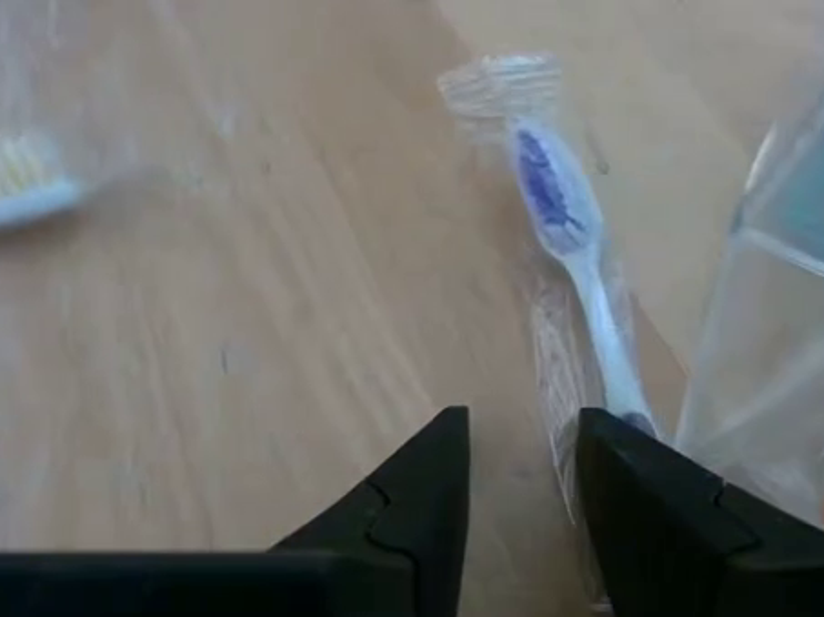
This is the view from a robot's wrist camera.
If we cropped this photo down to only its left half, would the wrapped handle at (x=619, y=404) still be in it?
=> no
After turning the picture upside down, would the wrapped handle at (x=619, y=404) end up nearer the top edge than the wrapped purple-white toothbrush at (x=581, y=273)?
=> yes
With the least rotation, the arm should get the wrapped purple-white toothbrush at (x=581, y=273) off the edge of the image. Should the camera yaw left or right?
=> left
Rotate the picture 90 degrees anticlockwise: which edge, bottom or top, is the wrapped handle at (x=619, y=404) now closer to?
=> top
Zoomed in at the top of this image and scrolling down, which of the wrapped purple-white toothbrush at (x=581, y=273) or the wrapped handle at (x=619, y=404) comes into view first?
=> the wrapped purple-white toothbrush
